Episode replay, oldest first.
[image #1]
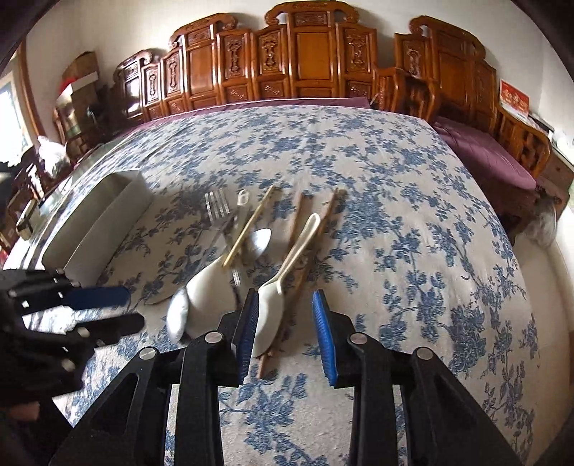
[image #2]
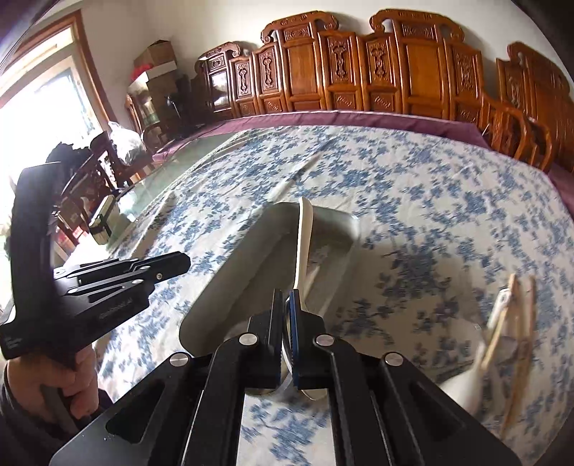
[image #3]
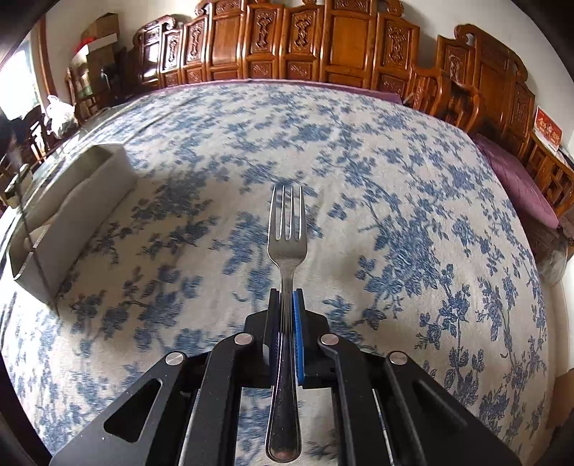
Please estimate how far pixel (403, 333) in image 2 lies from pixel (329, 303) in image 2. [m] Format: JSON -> {"answer_m": 0.086}
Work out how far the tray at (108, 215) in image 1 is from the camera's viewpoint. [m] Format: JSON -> {"answer_m": 0.216}
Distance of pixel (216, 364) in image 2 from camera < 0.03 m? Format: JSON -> {"answer": false}
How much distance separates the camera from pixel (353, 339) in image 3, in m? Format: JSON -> {"answer_m": 0.125}
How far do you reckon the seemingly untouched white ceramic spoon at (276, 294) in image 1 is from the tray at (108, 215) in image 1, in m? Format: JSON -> {"answer_m": 0.240}
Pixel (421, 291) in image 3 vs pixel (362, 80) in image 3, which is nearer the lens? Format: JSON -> {"answer": "pixel (421, 291) in image 3"}
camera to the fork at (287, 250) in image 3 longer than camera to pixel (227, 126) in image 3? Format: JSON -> {"answer": false}
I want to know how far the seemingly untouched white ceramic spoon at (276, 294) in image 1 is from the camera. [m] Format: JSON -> {"answer_m": 0.165}
